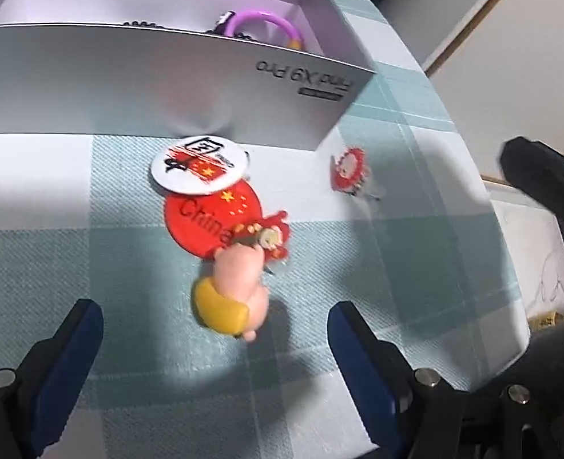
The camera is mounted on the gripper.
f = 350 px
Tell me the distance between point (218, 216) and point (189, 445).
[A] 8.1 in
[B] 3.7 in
[B] 3.7 in
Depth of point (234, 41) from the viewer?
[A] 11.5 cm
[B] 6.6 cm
[A] 11.5 cm
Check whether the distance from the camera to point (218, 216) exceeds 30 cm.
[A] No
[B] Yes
[A] No
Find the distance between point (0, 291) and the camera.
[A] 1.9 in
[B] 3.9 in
[B] 3.9 in
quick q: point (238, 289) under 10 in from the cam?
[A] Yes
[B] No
[A] Yes
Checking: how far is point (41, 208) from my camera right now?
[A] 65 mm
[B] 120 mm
[B] 120 mm
